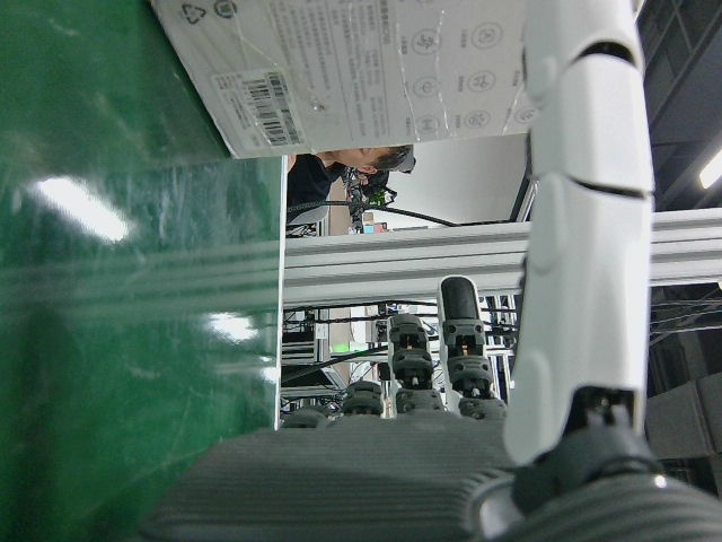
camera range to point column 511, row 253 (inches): 19
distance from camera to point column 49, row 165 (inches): 4
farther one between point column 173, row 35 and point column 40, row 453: point column 173, row 35
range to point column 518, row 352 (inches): 3
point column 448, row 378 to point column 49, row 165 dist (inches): 7
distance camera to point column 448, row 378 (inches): 9
